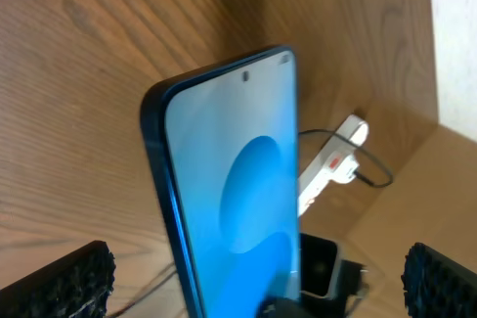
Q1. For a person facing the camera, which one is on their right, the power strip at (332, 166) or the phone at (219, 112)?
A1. The phone.

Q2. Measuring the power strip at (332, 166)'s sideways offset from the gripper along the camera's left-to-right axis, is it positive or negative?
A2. Positive.

